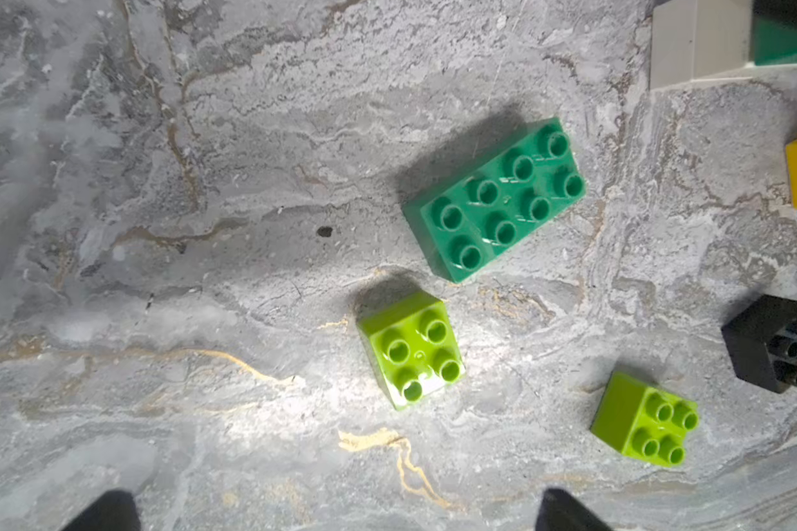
If a loop walks image rows from top to bottom, which of the dark-green rectangular plastic brick at (470,219) or the lime brick at (646,419) does it hit last?
the lime brick
After a top-bottom mirror of this image, would the lime brick at (646,419) sit in the right or left half?
right
If the lime brick at (646,419) and the dark-green rectangular plastic brick at (470,219) were packed into a tray keeping their left-to-right order from the photo, which end would the lime brick at (646,419) go in, right or left?
right
Ranked by vertical place in the image, with rank 1 nearest the top edge, which of the lime brick at (646,419) or the dark-green rectangular plastic brick at (470,219) has the lower-numbered rank?
the dark-green rectangular plastic brick
